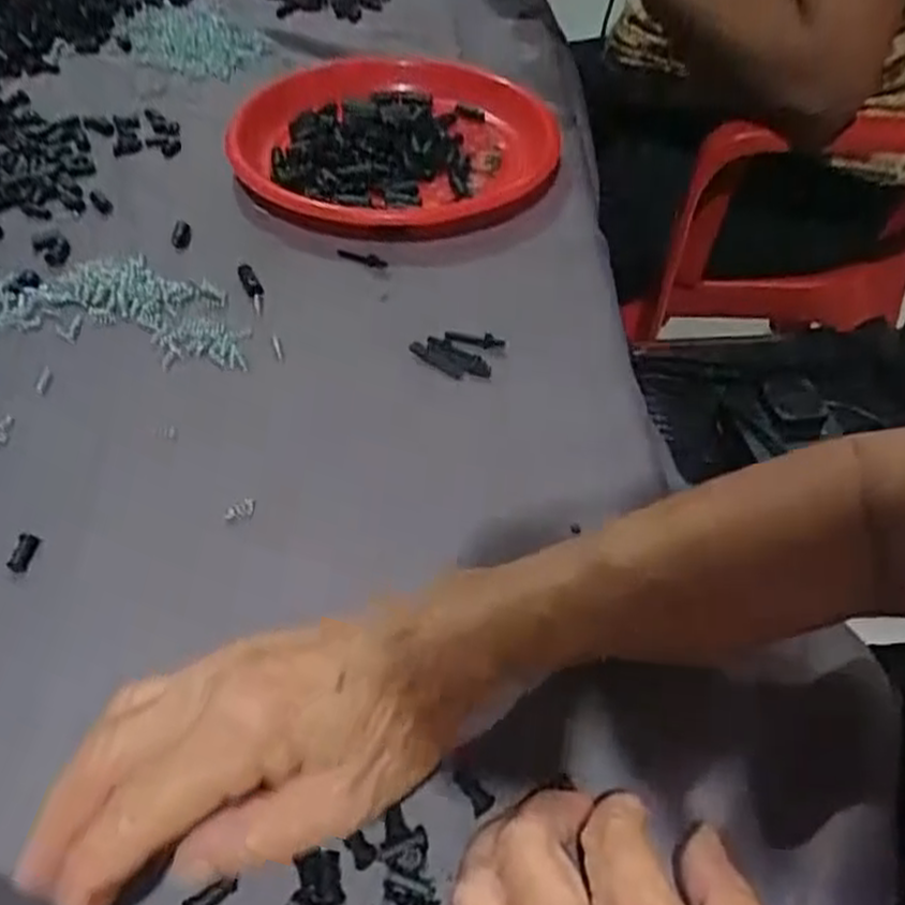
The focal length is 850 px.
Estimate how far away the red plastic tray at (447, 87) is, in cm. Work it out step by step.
Edges: (223, 140), (560, 154)
Real size ≈ 23.9 cm
Apparent size = √((560 - 223)² + (154 - 140)²) = 337 px
Depth = focal length × real size / apparent size = 850 × 23.9 / 337 = 60.3 cm
